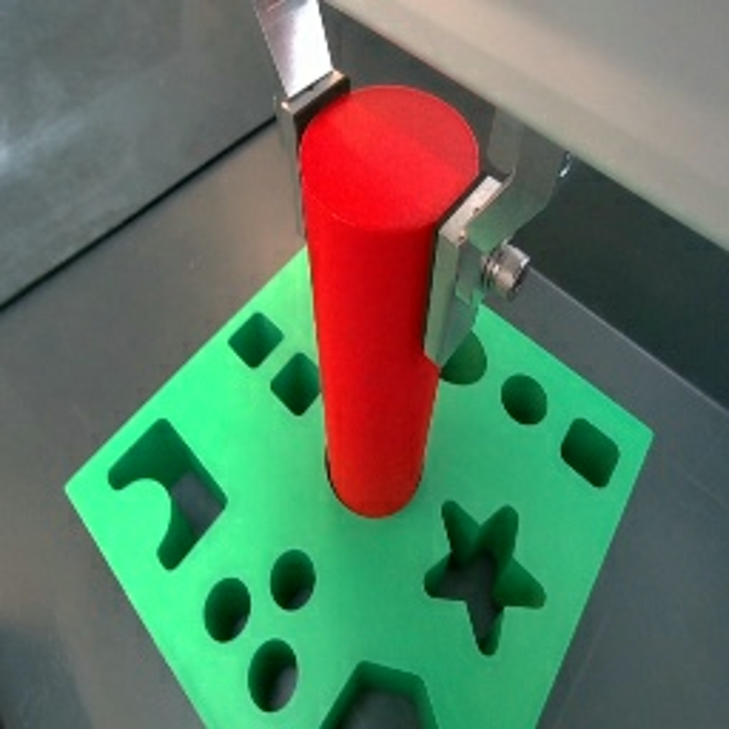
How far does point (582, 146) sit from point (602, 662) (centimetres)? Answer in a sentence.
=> Point (602, 662) and point (582, 146) are 23.9 cm apart.
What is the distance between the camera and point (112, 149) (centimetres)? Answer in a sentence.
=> Measured from the camera, point (112, 149) is 40.3 cm away.
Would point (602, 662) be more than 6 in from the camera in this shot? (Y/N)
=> Y
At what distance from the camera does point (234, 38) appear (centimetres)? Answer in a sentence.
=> Measured from the camera, point (234, 38) is 46.4 cm away.
